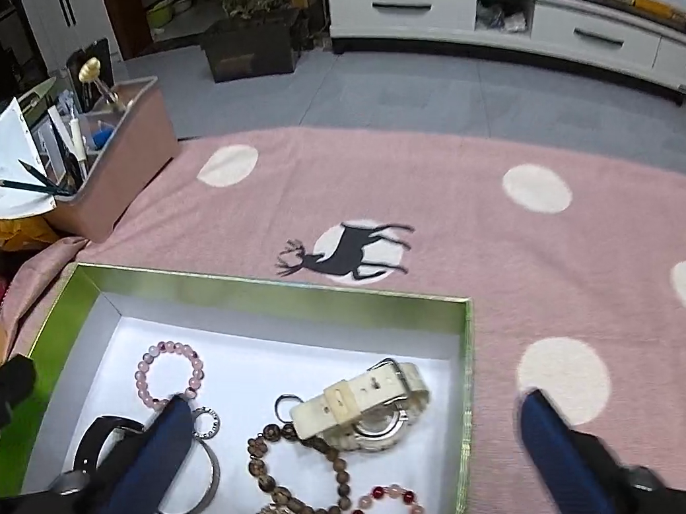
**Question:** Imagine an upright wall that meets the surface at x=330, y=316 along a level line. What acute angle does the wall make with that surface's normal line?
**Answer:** Approx. 88 deg

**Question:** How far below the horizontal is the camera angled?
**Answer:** Approx. 50 deg

